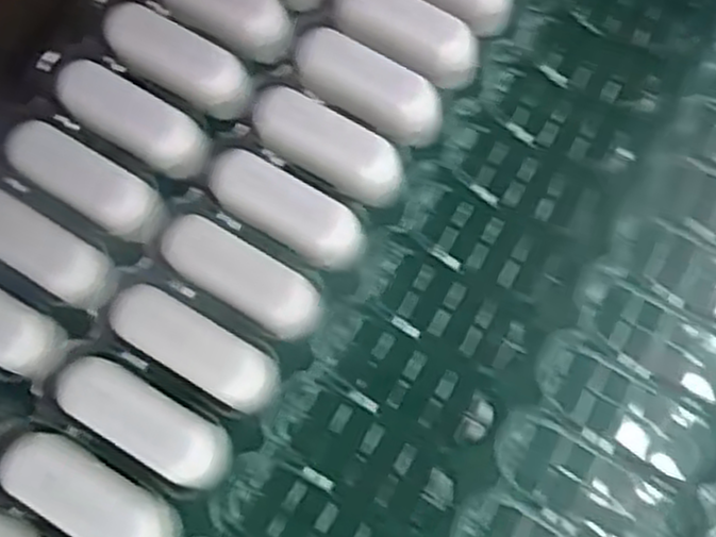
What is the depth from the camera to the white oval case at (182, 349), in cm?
30.5
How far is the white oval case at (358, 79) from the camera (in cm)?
34.1
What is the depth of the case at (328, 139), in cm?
33.1
